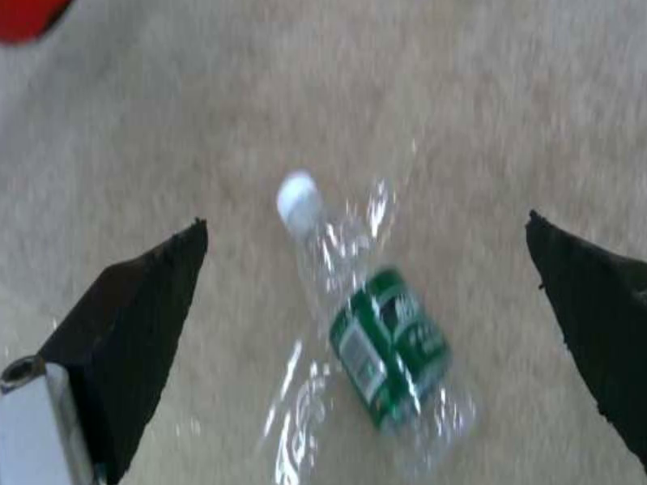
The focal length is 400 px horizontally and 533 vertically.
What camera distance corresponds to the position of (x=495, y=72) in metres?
0.336

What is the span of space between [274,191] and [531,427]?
23.5 cm

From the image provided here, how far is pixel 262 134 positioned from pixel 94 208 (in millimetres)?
173

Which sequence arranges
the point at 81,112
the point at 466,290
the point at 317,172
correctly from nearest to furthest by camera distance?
the point at 466,290 → the point at 317,172 → the point at 81,112

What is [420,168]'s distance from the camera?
1.057ft

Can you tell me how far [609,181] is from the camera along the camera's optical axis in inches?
11.14

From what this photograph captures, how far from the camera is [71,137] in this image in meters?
0.428

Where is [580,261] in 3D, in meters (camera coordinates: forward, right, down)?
(0.097, 0.065, 0.004)

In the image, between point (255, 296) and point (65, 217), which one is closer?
point (255, 296)

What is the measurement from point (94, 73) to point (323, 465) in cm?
41.2

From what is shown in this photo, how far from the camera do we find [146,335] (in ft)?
0.298

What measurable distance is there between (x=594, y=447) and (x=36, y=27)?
1.608 ft

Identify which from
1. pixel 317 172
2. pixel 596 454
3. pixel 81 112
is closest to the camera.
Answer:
pixel 596 454

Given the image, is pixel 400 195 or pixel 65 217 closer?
pixel 400 195

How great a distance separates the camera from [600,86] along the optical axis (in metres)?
0.310

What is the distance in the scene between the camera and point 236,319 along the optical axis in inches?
12.39

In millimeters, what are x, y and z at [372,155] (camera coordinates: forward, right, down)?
(336, 41, -56)

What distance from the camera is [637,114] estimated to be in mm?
295

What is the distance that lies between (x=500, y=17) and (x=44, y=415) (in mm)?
397

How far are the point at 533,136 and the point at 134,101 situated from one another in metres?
0.389

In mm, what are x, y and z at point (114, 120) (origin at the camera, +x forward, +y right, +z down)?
(422, -220, -97)

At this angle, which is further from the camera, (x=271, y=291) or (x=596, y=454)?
(x=271, y=291)

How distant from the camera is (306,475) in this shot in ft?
0.872
